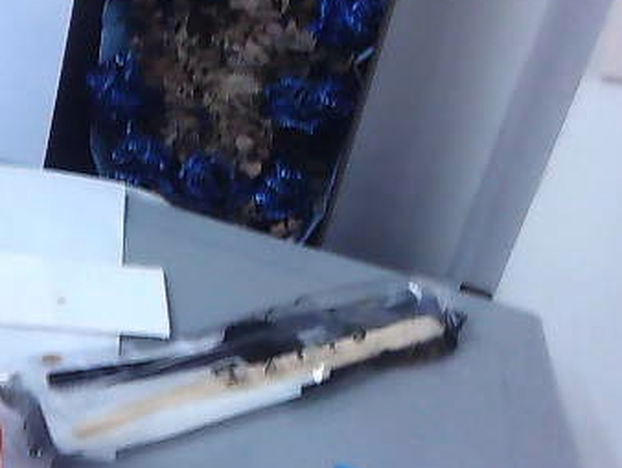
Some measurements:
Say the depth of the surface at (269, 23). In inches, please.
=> 22.9 inches
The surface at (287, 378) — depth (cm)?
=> 34.3 centimeters
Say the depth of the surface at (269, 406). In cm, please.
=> 34.3 centimeters
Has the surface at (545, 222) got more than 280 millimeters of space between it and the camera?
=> yes
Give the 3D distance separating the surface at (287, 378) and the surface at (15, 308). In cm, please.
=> 11.8 centimeters
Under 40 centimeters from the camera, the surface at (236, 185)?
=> no
